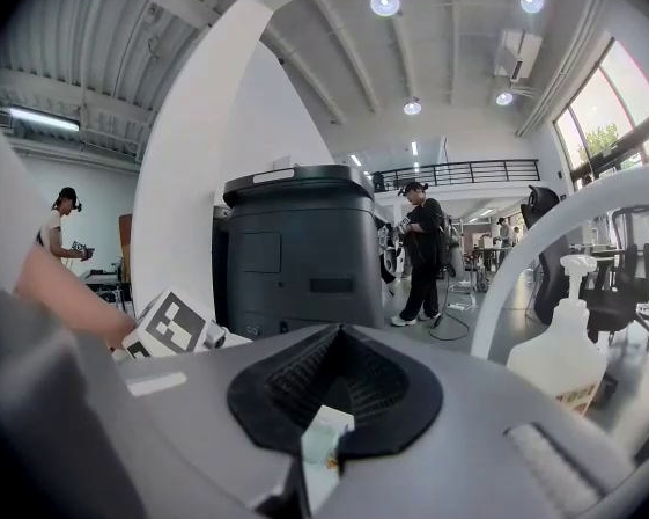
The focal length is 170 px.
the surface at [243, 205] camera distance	548 millimeters.
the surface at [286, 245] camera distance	500 millimeters.
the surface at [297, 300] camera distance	497 millimeters.
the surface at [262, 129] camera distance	1651 millimeters.
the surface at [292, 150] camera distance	2147 millimeters.
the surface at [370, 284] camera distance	491 millimeters.
